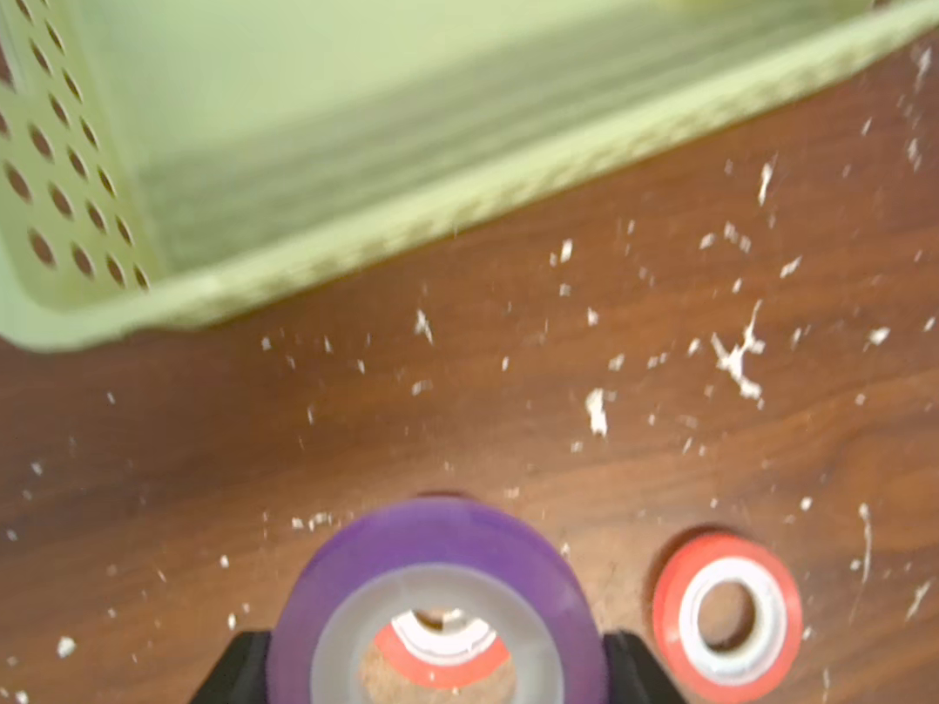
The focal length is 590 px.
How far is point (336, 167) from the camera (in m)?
0.203
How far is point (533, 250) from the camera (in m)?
0.212
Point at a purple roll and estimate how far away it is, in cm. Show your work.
Pixel: (436, 553)
Edge pixels: (270, 644), (600, 644)
Apparent size = 600 - 270 = 330 px
True size ≈ 4.6 cm
Depth = focal length × true size / apparent size = 590 × 4.6 / 330 = 8.2 cm
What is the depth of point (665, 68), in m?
0.223
